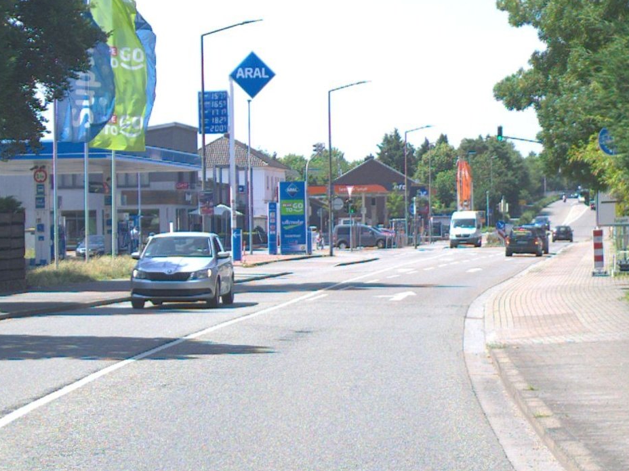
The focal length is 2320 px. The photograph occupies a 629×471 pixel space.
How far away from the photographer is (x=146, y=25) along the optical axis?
72133mm

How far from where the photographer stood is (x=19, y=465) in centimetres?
1428

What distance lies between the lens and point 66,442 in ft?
52.1

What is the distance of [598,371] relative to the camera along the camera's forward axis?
76.1 feet

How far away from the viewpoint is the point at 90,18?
58.3 m

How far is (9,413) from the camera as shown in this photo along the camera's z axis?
60.0 feet

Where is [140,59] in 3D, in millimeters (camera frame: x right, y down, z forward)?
(-5403, -5452, 72169)

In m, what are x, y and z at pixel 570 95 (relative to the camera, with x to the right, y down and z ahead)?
(5.43, -2.96, 49.38)

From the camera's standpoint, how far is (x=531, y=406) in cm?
2008

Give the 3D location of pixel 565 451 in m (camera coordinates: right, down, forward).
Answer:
(1.71, 1.47, 15.85)

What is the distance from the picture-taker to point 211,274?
146ft

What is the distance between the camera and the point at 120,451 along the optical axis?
15.3 metres
